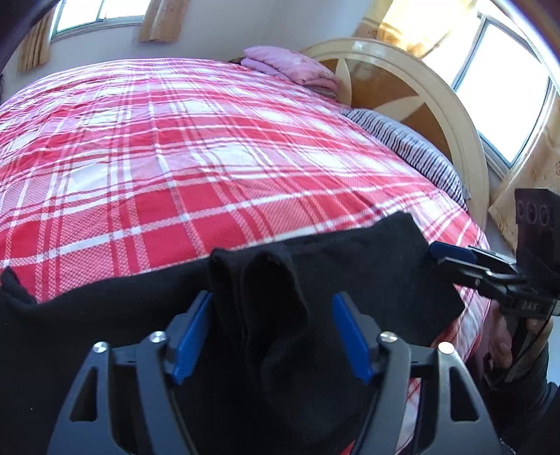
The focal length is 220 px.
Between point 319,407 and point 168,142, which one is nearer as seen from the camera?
point 319,407

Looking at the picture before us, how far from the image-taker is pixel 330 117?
1.994 feet

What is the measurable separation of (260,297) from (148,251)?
0.08 metres

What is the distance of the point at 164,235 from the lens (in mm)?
138

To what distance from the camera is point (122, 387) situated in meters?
0.06

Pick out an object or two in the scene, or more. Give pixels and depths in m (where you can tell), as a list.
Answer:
- striped pillow (413,150): 0.625 m
- cream headboard (437,105)
- black pants (350,276): 0.159 m
- folded pink blanket (291,68): 0.868 m

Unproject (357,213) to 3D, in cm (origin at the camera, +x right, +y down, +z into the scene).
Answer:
(9.9, -3.0, 23.8)

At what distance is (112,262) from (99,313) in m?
0.04

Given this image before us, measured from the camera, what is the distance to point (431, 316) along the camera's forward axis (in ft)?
0.51

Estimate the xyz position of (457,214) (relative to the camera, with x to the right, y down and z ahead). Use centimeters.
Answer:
(46.3, -6.1, 38.9)

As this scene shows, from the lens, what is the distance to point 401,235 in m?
0.21

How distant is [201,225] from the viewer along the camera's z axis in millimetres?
154

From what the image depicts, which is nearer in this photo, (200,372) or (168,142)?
(200,372)

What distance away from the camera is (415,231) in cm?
21.7

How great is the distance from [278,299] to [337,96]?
147.4 cm

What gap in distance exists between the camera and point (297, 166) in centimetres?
27.1

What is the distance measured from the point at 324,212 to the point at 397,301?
114 millimetres

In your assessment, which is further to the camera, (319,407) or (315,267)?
(315,267)
